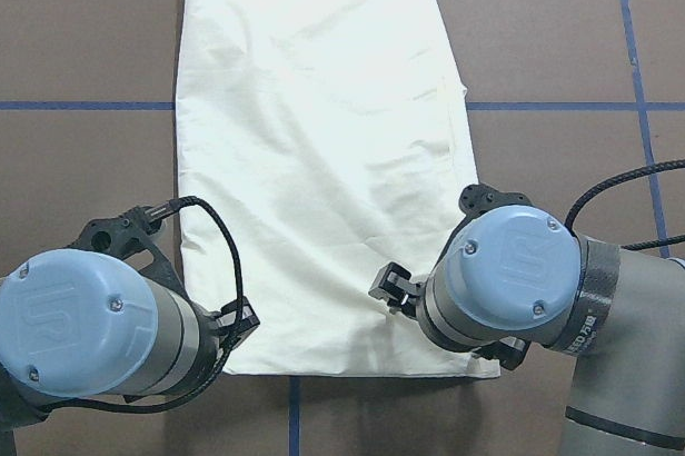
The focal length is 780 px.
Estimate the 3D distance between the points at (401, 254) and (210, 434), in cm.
26.8
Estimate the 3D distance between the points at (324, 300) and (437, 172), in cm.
19.4
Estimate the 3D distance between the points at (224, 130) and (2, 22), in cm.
30.8
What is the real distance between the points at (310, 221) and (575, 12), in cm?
42.0
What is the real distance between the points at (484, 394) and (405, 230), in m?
0.19
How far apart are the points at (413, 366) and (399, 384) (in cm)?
2.4
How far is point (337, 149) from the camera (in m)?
0.87
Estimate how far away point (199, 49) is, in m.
0.89
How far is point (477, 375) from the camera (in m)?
0.79
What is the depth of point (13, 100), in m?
0.90
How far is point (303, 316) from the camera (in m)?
0.79
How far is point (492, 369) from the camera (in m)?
0.79
